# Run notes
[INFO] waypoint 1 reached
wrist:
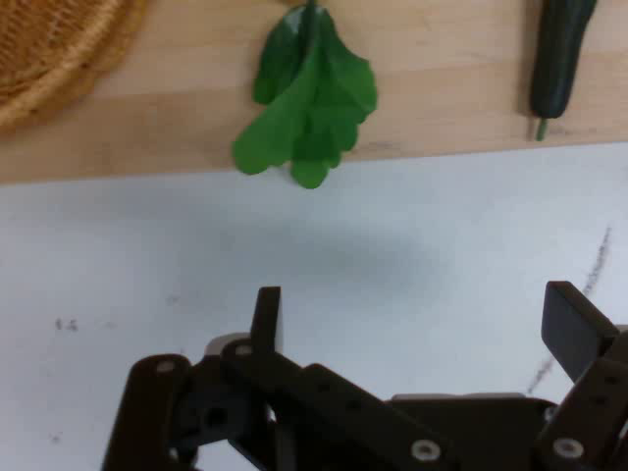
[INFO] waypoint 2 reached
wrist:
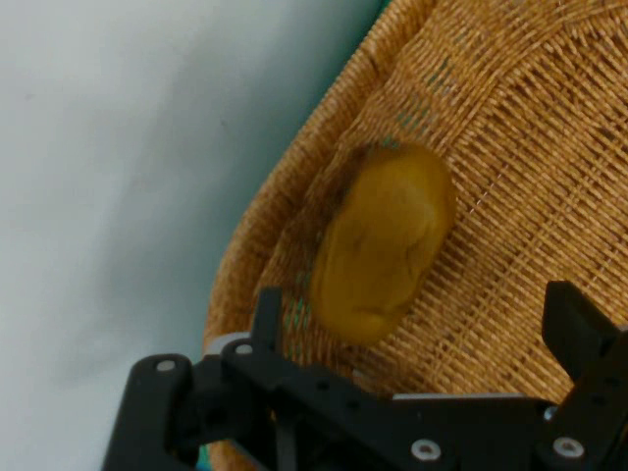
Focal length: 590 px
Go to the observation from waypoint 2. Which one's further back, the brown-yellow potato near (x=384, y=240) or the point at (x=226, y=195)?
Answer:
point at (x=226, y=195)
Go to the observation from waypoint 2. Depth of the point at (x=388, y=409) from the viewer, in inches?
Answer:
4.2
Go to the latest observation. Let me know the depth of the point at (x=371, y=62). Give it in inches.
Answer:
9.5
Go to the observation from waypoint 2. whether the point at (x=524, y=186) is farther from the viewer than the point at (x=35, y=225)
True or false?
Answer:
False
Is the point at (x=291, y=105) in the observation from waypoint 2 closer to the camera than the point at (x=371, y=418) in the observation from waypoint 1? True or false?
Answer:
False
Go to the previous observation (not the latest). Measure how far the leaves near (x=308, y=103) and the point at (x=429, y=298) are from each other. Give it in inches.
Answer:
4.9
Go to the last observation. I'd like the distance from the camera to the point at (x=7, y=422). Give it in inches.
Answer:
14.0
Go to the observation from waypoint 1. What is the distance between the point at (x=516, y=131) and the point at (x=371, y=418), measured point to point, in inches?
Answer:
9.7
